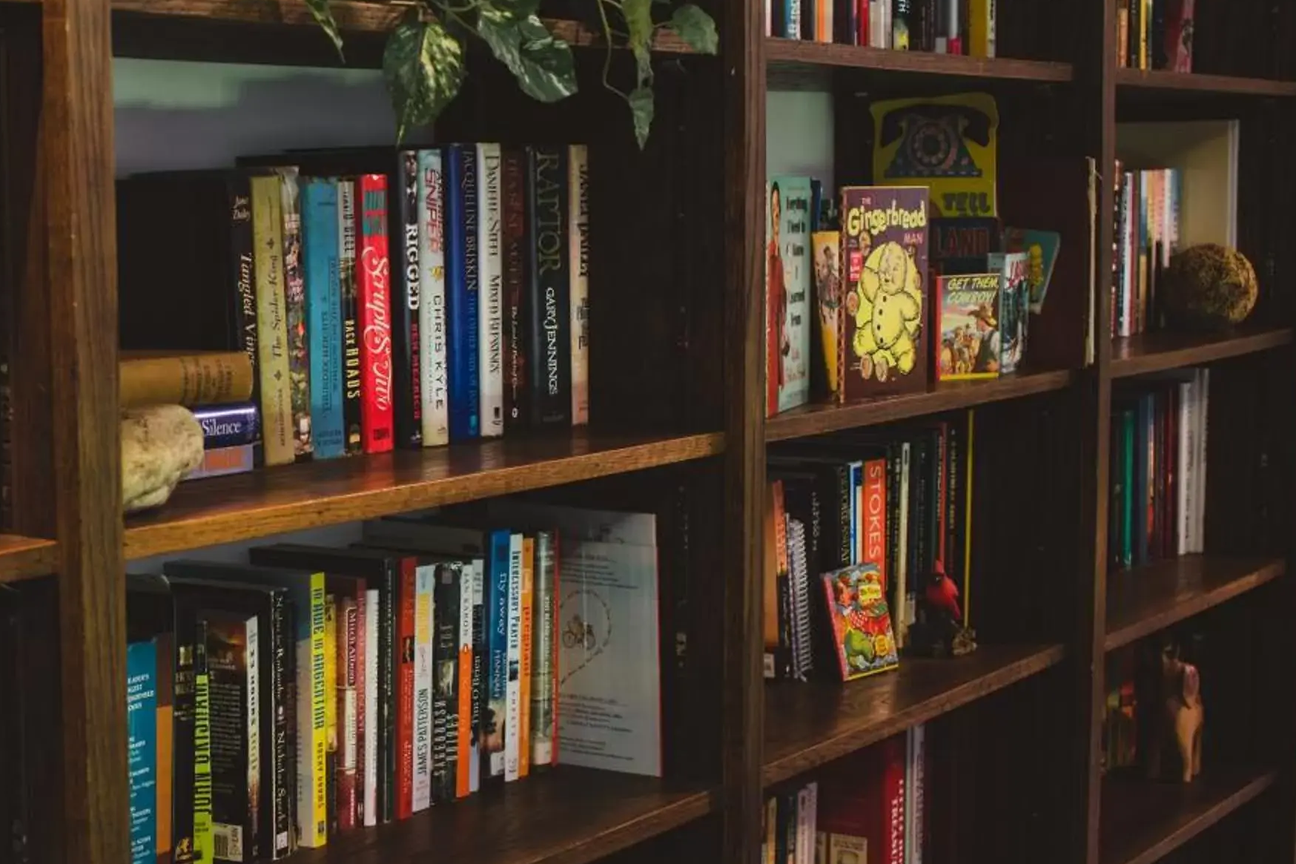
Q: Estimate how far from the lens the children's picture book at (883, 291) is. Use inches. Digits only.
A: 107.3
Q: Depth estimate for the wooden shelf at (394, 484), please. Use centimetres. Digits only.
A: 209.0
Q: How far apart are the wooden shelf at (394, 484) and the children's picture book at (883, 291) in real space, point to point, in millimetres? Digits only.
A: 804
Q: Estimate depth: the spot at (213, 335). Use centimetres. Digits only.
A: 218.6
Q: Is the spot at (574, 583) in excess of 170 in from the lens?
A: Nope.
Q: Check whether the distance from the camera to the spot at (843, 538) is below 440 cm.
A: Yep.
